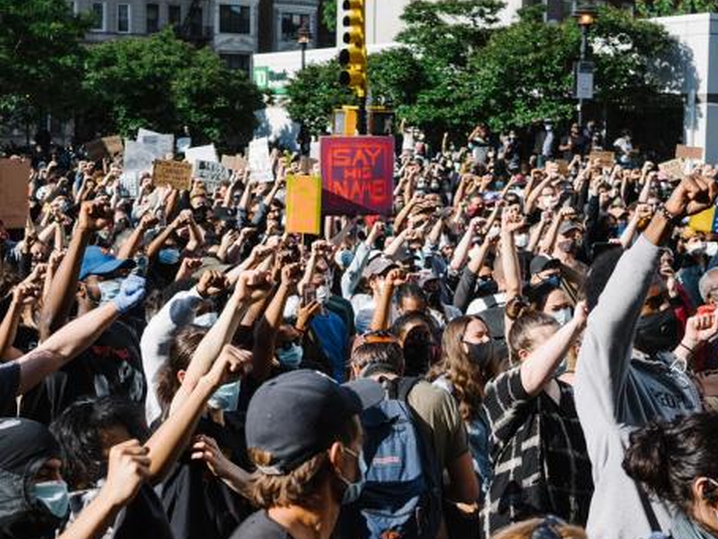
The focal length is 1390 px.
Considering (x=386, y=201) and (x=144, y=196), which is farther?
(x=144, y=196)

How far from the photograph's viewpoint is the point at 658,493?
12.9 ft

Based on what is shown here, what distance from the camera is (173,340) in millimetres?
5804

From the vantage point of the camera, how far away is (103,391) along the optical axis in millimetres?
6641

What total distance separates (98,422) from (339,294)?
248 inches

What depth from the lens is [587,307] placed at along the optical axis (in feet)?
17.8

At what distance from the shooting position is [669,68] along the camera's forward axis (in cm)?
5059

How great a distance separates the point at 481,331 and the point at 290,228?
451cm

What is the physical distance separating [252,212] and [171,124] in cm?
4325

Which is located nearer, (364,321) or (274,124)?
(364,321)

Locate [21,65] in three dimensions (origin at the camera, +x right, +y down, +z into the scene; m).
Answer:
(-11.72, -7.09, 47.39)

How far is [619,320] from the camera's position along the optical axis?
448cm

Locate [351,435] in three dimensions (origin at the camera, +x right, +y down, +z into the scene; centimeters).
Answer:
(-2, 41, 348)

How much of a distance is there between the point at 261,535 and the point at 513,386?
2.04 metres

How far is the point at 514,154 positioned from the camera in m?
43.6

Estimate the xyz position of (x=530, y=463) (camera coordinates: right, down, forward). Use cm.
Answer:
(63, 72, 520)

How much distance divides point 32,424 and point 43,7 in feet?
151

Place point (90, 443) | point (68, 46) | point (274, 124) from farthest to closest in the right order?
point (274, 124) > point (68, 46) > point (90, 443)

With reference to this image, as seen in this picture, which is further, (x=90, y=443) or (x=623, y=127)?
(x=623, y=127)

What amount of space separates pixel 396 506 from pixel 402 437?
9.8 inches

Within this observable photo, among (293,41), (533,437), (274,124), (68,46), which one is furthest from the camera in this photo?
(293,41)

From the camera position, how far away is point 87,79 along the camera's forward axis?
189 ft

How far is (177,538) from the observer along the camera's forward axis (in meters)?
4.60
